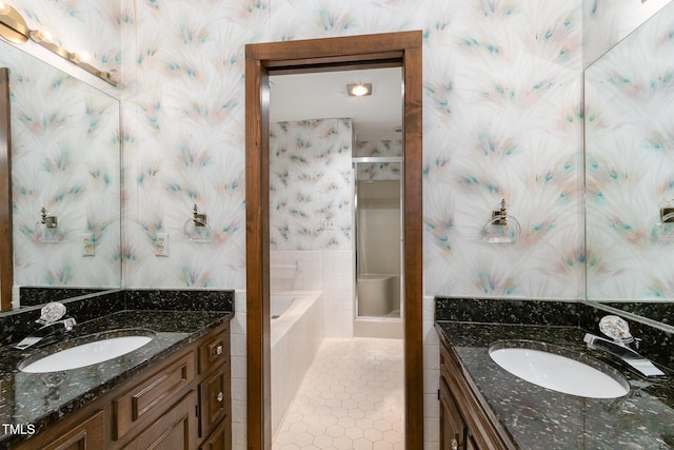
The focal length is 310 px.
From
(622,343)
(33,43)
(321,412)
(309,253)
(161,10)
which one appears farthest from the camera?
(309,253)

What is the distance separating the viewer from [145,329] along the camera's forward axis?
1.27m

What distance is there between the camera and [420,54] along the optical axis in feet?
4.59

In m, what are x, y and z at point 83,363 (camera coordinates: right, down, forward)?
(-0.92, 0.50, 1.13)

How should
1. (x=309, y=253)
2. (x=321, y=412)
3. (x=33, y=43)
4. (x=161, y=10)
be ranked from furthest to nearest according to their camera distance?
(x=309, y=253), (x=321, y=412), (x=161, y=10), (x=33, y=43)

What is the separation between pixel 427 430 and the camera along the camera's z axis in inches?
56.0

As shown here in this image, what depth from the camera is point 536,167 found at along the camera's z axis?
1.37 m

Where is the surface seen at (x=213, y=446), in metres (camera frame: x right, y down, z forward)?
(-0.55, 0.98, 1.38)

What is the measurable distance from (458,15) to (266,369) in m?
1.90

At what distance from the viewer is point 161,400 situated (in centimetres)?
107

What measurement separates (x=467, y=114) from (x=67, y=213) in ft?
5.98

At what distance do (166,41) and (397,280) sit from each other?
134 inches

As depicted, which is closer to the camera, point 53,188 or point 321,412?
point 53,188

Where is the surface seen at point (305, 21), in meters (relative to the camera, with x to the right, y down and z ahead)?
(-0.15, -0.96, 1.49)

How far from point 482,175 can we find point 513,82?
1.39ft

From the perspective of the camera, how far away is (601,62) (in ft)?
4.03

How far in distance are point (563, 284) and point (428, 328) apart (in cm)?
61

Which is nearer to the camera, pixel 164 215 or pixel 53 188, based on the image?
pixel 53 188

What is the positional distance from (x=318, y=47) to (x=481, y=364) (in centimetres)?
145

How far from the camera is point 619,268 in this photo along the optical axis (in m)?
1.16

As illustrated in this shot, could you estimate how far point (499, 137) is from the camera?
4.55 feet

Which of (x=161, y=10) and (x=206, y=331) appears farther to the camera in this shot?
(x=161, y=10)

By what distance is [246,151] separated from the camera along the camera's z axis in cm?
151
